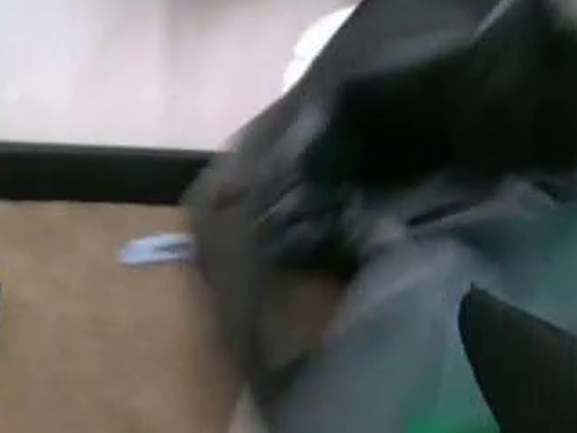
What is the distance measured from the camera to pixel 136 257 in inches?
22.11

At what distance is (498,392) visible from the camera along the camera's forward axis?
0.390ft

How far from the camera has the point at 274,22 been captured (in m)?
0.567

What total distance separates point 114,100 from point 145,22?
64 mm

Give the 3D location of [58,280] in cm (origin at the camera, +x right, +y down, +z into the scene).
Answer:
(-21.2, 4.3, 51.5)

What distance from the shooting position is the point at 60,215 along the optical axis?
0.559 meters

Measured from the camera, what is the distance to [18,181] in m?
0.541

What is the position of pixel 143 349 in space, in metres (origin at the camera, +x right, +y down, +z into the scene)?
(-0.129, 0.089, 0.507)

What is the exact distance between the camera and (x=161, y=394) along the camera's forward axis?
488 mm

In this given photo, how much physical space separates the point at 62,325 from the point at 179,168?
7.09 inches

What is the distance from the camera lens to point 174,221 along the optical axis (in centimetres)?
60.9

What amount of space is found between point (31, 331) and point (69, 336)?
3.3cm

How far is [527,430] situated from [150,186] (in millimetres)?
527

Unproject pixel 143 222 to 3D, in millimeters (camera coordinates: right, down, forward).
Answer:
(-149, 4, 594)

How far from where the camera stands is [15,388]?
17.35 inches

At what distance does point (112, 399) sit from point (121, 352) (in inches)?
1.52

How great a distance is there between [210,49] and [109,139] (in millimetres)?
118

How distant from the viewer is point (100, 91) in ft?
1.760
